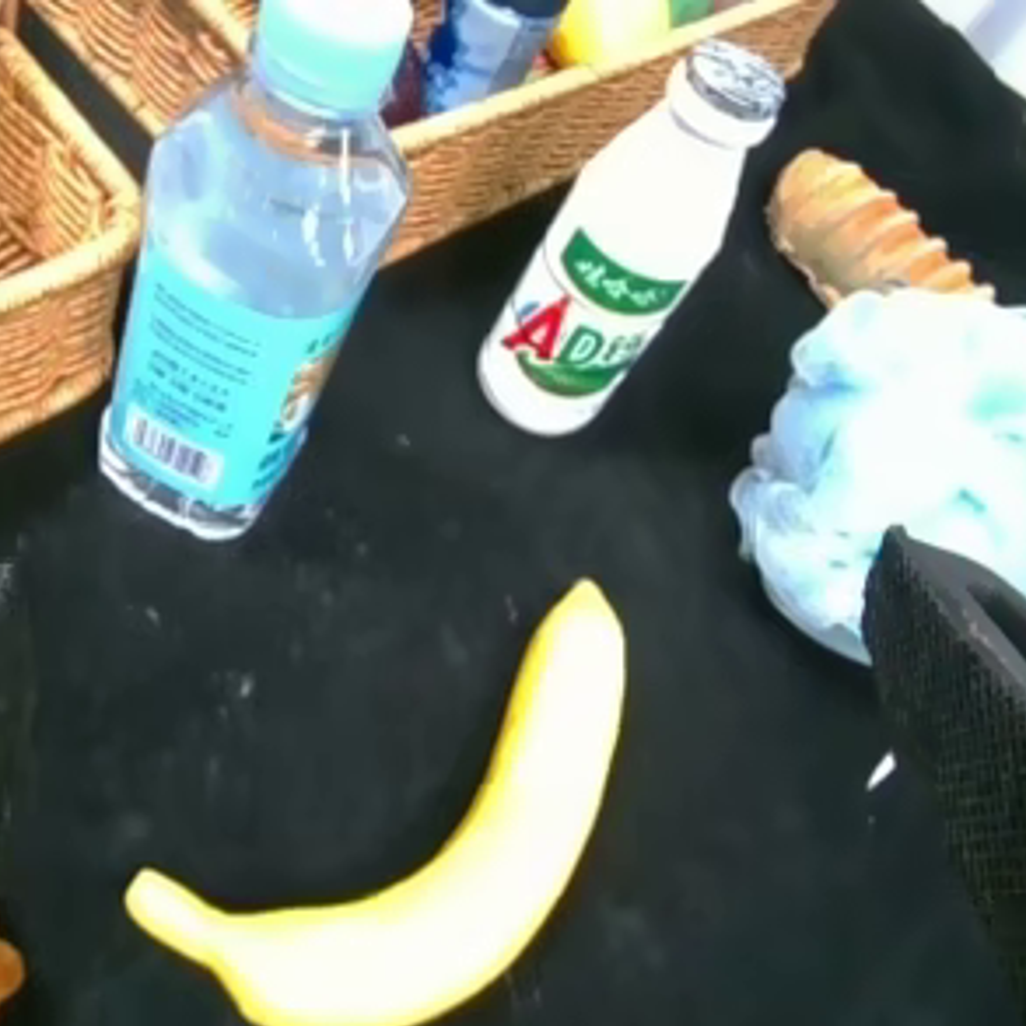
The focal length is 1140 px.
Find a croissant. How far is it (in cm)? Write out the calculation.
Location: (856, 243)
Edge pixels: (823, 298), (910, 211)
Apparent span = sqrt((910 - 823)**2 + (298 - 211)**2) = 123 px
Actual span ~ 5.3 cm
Distance from the camera = focal length * actual span / apparent span = 1140 * 5.3 / 123 = 49.1 cm
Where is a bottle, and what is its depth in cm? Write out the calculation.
Location: (281, 173)
Edge pixels: (149, 202), (358, 293)
Apparent span = sqrt((358 - 149)**2 + (293 - 202)**2) = 228 px
Actual span ~ 5.5 cm
Distance from the camera = focal length * actual span / apparent span = 1140 * 5.5 / 228 = 27.5 cm
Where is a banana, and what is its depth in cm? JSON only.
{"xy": [351, 968], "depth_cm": 28.6}
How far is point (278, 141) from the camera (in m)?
0.257
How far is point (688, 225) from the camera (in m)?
0.351
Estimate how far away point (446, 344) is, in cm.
43.8
